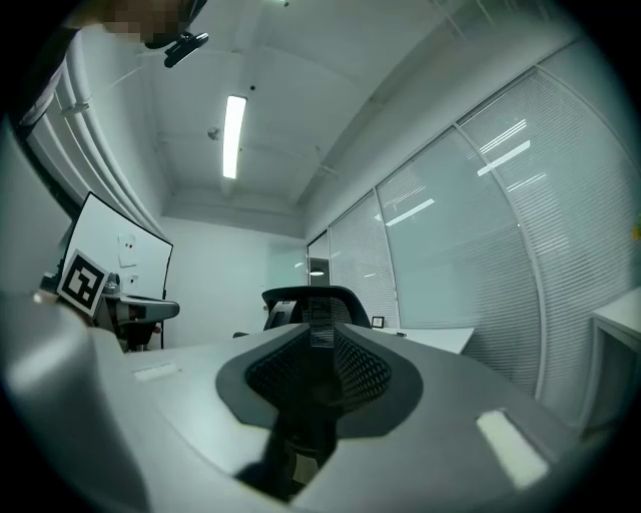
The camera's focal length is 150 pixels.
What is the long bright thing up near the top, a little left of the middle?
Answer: It is a rectangular light fixture that is switched on, mounted on the ceiling.
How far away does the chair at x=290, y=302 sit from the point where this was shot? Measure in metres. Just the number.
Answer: 0.31
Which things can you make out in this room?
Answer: I can see a black mesh office chair, a whiteboard, a square black-and-white marker, a ceiling light, pale tables and glass partitions with blinds.
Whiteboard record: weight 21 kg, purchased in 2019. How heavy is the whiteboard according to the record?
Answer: The whiteboard weighs 21 kg.
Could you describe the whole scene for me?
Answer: This is a wide fisheye view of a pale, white-walled office with a dark mesh chair in the middle. Glass panels with blinds run along the right side, and a whiteboard stands on the left. Part of a person, with the face blurred out, appears at the top left corner.
